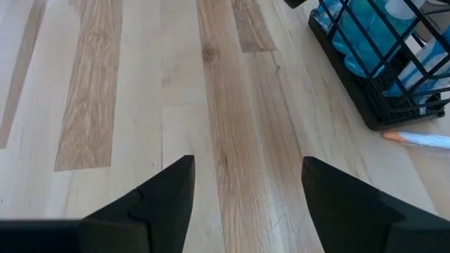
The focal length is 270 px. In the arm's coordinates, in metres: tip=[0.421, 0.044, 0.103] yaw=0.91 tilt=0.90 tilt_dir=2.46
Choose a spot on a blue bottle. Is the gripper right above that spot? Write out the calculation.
Blue bottle: pixel (399, 12)
Where the gripper would land: (232, 221)
Error right in the image ~ 0.121 m
Error up in the image ~ 0.131 m
Image right, in the arm's axes = (cos(yaw), sin(yaw)) = (cos(0.91), sin(0.91)) = (0.614, 0.790)
Image up, in the arm's axes = (-sin(yaw), cos(yaw)) = (-0.790, 0.614)
Move = error right * image right + error up * image up = 0.121 * (0.614, 0.790) + 0.131 * (-0.790, 0.614) = (-0.029, 0.176) m
Target = tip + move = (0.421, 0.044) + (-0.029, 0.176) = (0.392, 0.220) m
Distance to move = sqrt((-0.029)**2 + 0.176**2) = 0.178 m
Lined up (within 0.02 m)? 0.178 >= 0.02, so no
